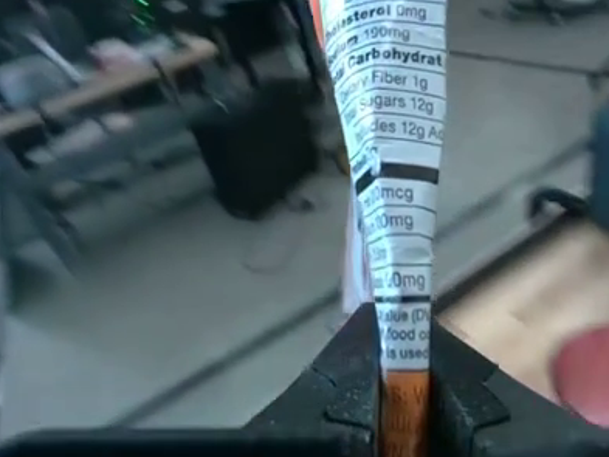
**Question:** is the spot at pixel (606,274) closer than 0.7 metres to the camera
[A] No
[B] Yes
**Answer:** [B]

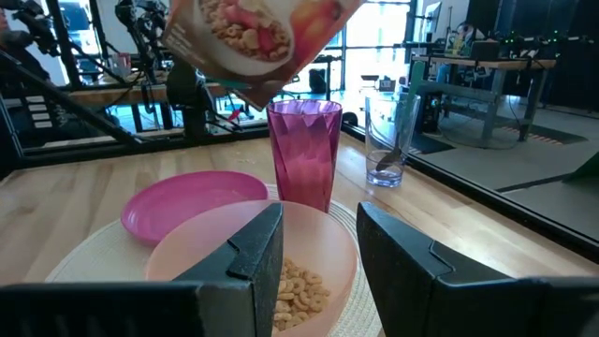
**Question:** is the spot at pixel (343,212) closer than 0.72 metres to the camera
[A] Yes
[B] No
**Answer:** [A]

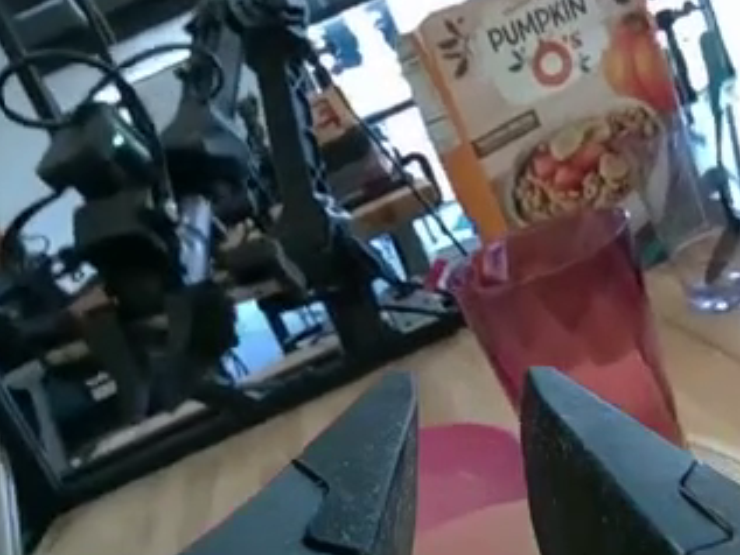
**Question:** is the spot at pixel (603,50) closer than 2 metres to the camera
[A] Yes
[B] No
**Answer:** [A]

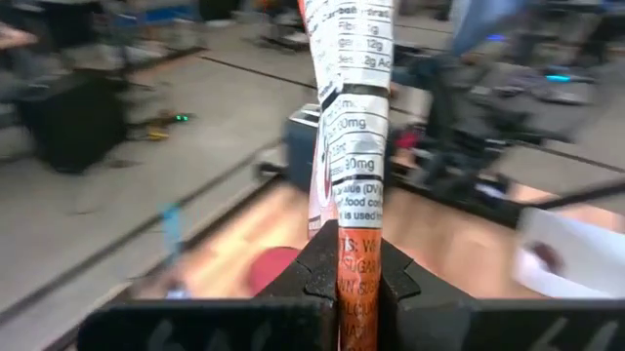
**Question:** is the spot at pixel (165,142) closer than 4.8 metres to the camera
[A] Yes
[B] No
**Answer:** [A]

